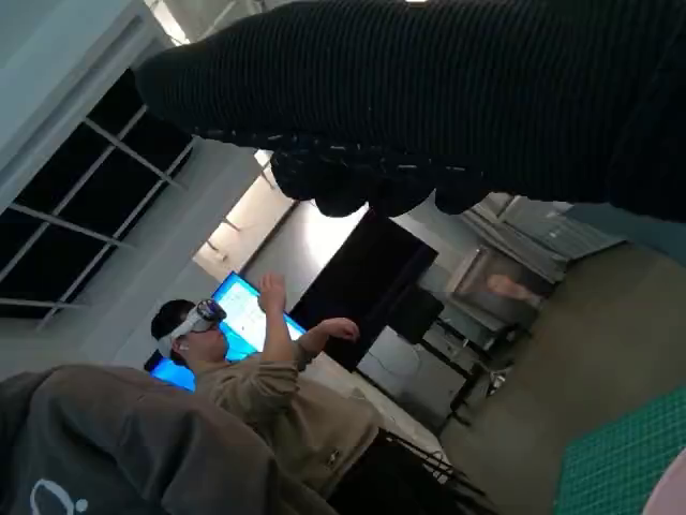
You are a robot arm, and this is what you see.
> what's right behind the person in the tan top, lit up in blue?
a bright screen
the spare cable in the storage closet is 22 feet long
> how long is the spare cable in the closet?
the spare cable is 22 feet long.
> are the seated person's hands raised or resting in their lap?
raised in the air
> Which of these two is further from the camera: the spot at pixel [197, 352], the spot at pixel [339, 455]?
spot at pixel [197, 352]
> Is the headset at [194, 323] at a shallower depth than the spot at pixel [281, 430]?
No
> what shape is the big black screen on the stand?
it's a flat rectangle.
